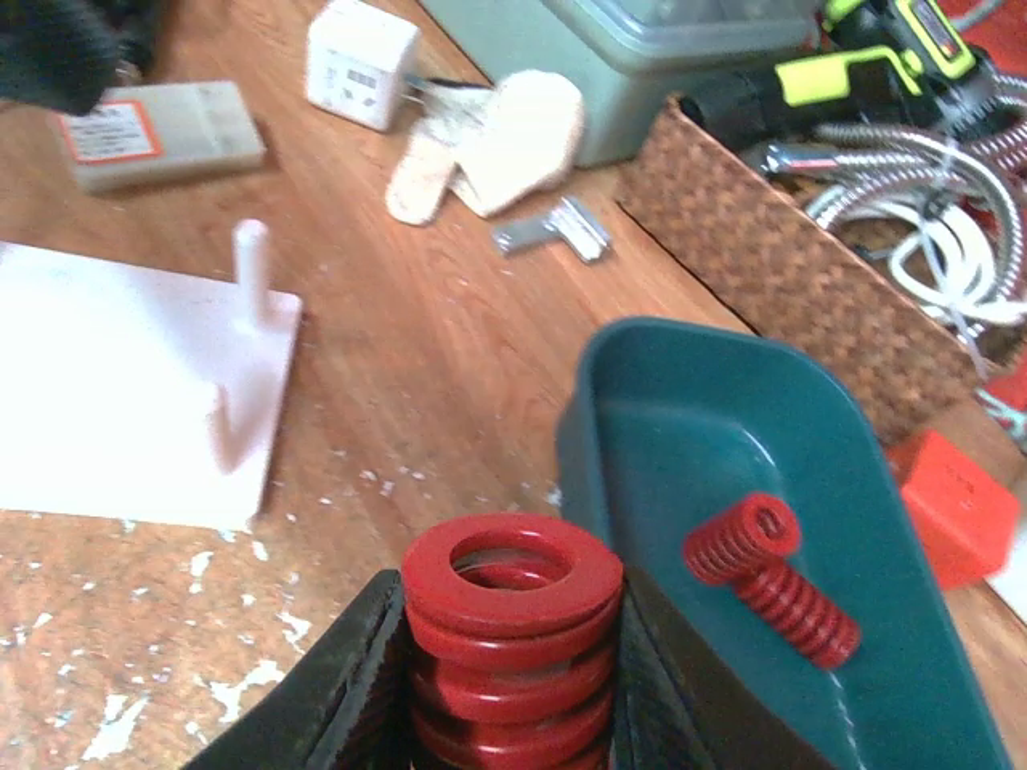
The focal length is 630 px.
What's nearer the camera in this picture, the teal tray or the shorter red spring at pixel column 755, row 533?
shorter red spring
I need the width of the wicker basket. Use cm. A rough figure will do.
8
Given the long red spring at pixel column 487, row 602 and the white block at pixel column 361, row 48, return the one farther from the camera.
white block
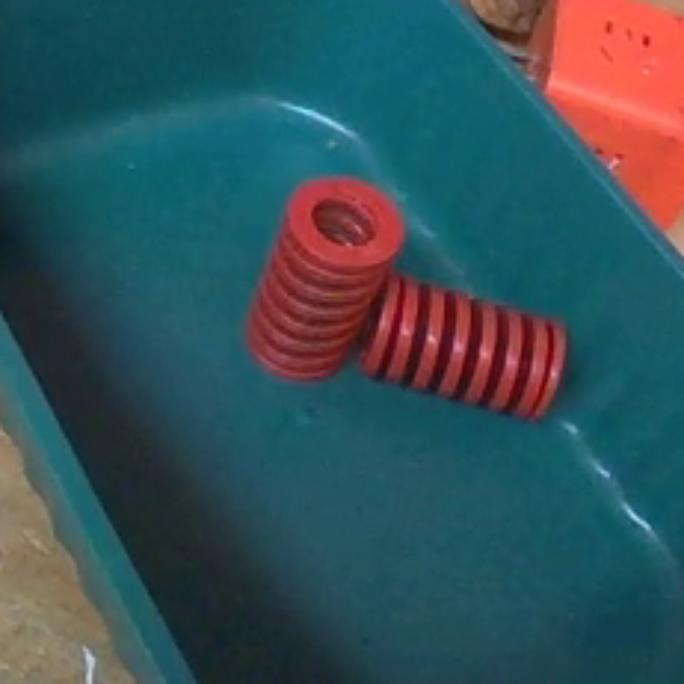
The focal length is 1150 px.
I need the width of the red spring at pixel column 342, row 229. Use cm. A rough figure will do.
3
